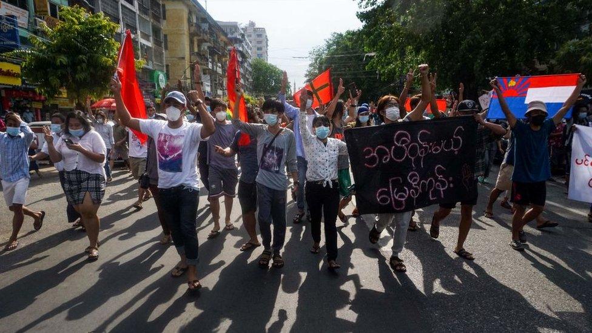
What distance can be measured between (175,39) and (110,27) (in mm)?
29749

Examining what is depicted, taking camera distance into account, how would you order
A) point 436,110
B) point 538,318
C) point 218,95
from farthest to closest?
point 218,95
point 436,110
point 538,318

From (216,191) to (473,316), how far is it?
11.7 feet

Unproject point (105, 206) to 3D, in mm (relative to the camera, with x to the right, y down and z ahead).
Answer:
(-3716, 782, 7309)

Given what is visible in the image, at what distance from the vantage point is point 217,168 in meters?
5.38

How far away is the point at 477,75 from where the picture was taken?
53.6ft

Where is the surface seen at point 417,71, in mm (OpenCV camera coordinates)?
(6224, -4843, 19141)

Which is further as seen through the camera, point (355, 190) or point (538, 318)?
point (355, 190)

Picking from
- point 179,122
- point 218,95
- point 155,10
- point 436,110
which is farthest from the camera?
point 218,95

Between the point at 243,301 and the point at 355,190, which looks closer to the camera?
the point at 243,301

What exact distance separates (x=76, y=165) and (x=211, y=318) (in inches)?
111

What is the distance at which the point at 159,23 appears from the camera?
38.2 metres

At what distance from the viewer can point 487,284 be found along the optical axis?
3.78m

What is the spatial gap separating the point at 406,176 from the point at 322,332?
2.04m

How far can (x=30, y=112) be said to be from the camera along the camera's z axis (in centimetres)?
1792

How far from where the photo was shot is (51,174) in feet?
38.2

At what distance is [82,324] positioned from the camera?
3.08 metres

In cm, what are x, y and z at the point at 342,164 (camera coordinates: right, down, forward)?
(68, -3, 552)

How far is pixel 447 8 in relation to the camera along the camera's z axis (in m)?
16.4

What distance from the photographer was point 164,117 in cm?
575

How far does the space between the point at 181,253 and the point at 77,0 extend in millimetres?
26411

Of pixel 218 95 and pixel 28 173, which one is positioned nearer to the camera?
pixel 28 173

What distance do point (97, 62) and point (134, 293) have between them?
1269 cm
